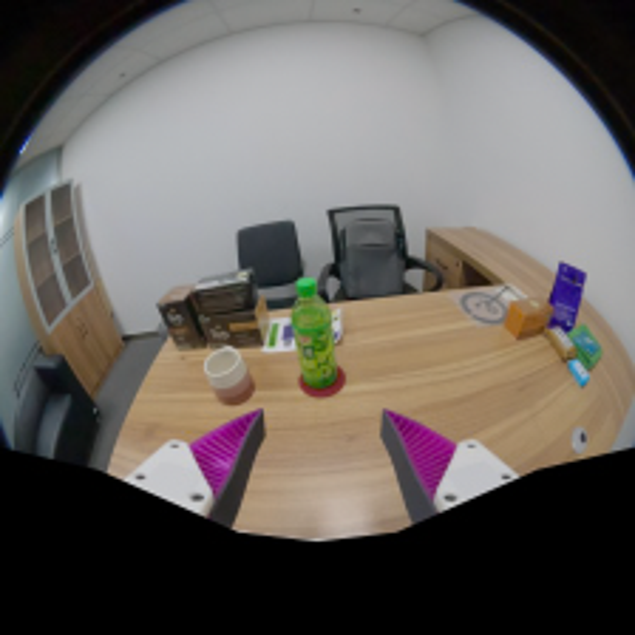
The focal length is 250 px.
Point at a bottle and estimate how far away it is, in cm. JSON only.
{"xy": [313, 318], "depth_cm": 37.3}
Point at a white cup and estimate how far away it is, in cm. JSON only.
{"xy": [233, 386], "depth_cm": 40.9}
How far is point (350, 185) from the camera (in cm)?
141.1
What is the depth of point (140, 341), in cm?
202.3
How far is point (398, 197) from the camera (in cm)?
145.2
